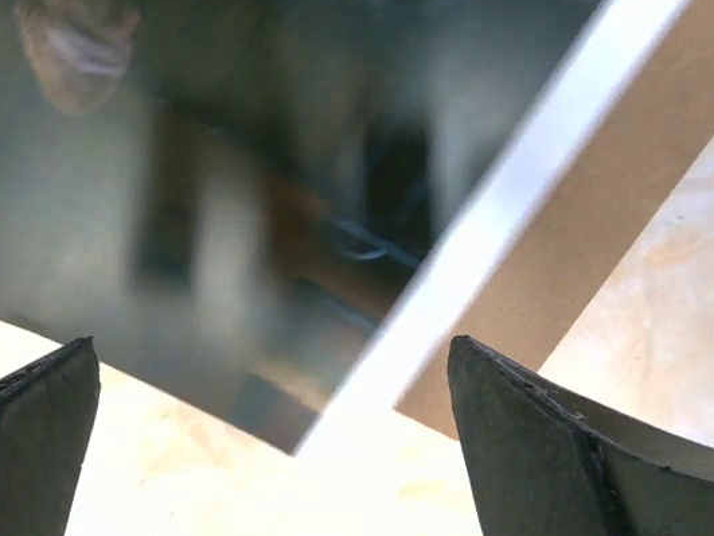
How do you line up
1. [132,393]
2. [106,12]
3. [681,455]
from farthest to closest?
[132,393] → [106,12] → [681,455]

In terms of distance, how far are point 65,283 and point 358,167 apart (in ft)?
0.341

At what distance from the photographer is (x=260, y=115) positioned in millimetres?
170

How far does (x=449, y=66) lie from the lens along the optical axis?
169 millimetres

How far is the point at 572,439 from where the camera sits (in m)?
0.090

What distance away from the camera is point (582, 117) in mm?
175

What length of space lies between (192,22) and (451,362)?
0.118 m

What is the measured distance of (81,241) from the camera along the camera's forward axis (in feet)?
0.590

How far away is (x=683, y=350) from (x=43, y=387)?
0.191 m

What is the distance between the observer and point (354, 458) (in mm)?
210

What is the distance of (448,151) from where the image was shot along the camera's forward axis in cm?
17.7

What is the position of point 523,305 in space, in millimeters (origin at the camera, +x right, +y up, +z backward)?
(53, -12, -194)

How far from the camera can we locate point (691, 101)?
0.176 meters

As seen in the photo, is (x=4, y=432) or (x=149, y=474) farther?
(x=149, y=474)

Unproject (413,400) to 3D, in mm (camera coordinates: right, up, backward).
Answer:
(19, -46, -204)

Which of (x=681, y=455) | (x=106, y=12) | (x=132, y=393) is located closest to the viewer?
(x=681, y=455)

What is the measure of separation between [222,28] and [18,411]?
0.382ft

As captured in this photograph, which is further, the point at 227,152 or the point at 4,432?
the point at 227,152

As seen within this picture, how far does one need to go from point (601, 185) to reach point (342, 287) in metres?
0.084

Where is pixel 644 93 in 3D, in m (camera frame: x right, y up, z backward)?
(0.081, 0.050, -0.175)

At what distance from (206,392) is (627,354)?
0.142 meters

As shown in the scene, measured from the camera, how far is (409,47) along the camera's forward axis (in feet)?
0.547

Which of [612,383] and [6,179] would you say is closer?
[6,179]
